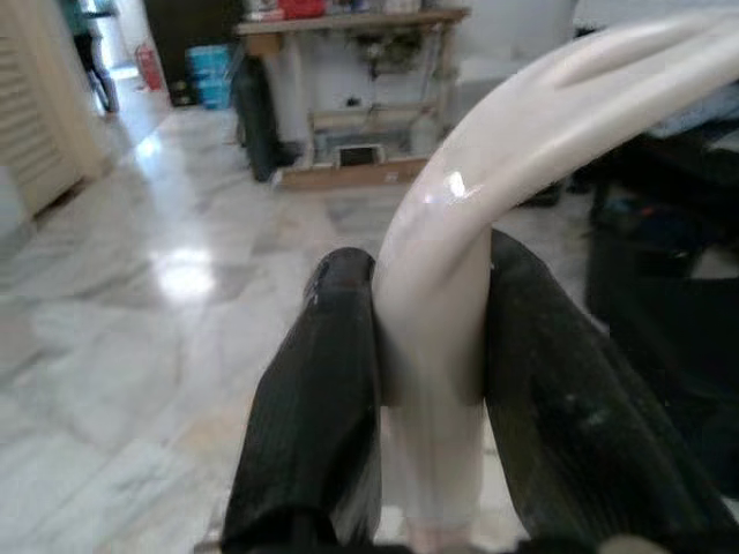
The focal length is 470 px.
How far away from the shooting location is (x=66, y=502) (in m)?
0.90

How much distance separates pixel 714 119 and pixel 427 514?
4.748ft

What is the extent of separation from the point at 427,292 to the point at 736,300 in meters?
1.12

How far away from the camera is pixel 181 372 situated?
118.1 cm

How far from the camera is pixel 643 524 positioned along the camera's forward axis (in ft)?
0.25

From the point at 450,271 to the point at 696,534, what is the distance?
0.06 m

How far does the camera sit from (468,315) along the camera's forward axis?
0.07 metres

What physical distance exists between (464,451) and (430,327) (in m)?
0.04

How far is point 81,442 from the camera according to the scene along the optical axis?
1011 millimetres

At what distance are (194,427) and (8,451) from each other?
39.5 cm

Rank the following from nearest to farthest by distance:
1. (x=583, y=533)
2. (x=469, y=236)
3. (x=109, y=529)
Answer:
(x=469, y=236) → (x=583, y=533) → (x=109, y=529)

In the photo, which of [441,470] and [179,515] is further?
[179,515]

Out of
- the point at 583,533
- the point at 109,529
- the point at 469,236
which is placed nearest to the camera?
the point at 469,236

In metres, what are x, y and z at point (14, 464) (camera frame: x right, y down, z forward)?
(-0.752, 0.414, 0.976)

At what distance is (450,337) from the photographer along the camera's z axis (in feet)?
0.24

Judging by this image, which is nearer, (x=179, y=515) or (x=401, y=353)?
(x=401, y=353)

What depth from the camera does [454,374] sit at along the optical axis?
0.257 feet

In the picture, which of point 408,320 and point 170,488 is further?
point 170,488

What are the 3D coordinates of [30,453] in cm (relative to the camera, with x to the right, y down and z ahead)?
(-73.4, 39.8, 99.6)

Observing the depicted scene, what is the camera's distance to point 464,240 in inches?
2.52

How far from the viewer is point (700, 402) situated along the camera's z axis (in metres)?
0.80

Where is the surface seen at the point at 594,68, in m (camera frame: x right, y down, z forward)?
(0.032, -0.029, 0.067)

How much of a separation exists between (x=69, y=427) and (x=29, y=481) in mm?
133
